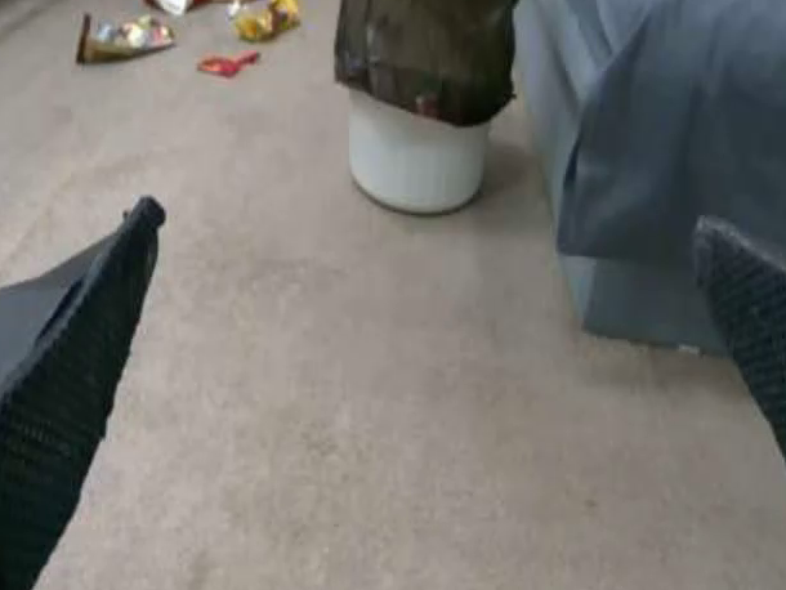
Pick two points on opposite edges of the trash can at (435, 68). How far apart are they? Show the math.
Real size ≈ 23.1 cm
Edges: (335, 65), (511, 72)
Apparent size = √((511 - 335)² + (72 - 65)²) = 176 px
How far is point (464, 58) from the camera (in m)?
0.780
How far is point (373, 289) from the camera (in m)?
0.740
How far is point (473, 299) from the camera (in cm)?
74.2
